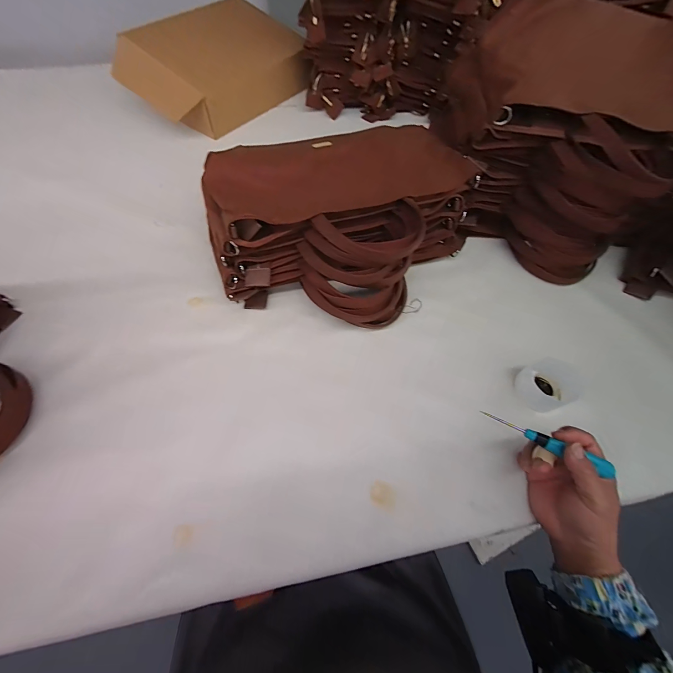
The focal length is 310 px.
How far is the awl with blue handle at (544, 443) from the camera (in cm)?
30.9
